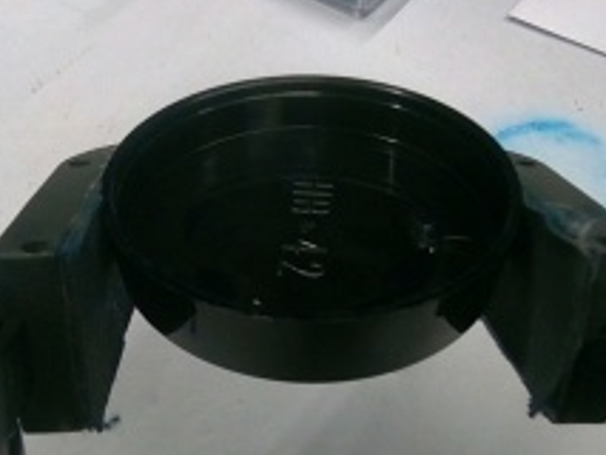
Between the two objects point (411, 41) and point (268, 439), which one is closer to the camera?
point (268, 439)

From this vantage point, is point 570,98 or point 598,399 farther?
point 570,98

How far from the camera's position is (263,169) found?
0.316 feet

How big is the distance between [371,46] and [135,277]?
0.490 ft

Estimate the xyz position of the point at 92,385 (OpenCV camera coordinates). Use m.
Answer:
(-0.027, 0.020, 0.077)

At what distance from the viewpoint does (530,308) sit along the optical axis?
0.09 metres

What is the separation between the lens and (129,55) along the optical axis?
21.0 cm

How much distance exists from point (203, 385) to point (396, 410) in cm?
4.5

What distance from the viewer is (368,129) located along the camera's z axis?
3.86 inches

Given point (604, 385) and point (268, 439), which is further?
point (268, 439)

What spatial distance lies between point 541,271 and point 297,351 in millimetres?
34

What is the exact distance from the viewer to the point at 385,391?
0.14 m

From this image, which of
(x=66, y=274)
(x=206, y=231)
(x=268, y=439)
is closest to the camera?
(x=66, y=274)

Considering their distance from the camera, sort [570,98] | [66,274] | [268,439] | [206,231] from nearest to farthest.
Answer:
[66,274], [206,231], [268,439], [570,98]

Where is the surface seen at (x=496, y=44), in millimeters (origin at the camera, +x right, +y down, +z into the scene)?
(62, -59, 204)

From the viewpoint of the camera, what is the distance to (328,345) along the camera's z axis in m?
0.07

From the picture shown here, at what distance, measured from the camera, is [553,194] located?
0.289 ft

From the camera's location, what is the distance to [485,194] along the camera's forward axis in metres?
0.09

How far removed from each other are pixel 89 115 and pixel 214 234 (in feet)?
0.40

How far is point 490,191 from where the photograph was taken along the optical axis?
0.09m

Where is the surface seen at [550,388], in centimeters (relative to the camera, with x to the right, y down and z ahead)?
(3.1, 2.1, 8.0)

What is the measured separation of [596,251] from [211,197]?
53 millimetres

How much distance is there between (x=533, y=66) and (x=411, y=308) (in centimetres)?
15.0
